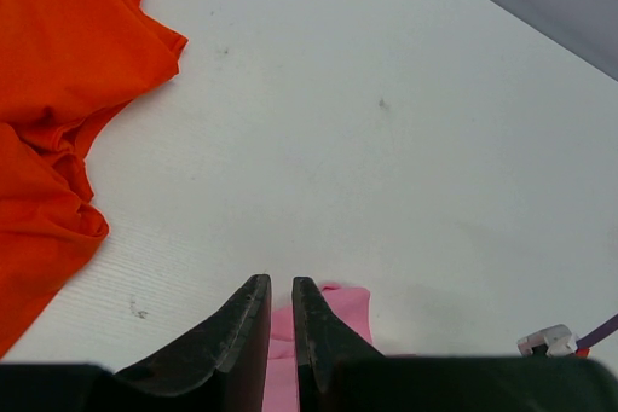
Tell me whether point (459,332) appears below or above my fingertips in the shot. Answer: In the shot, point (459,332) is below the fingertips.
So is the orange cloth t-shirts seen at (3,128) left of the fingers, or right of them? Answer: It's left for the orange cloth t-shirts seen at (3,128).
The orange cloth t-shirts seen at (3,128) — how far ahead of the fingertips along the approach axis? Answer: 184 millimetres from the fingertips.
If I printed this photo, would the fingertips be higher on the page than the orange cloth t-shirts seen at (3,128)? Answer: No.
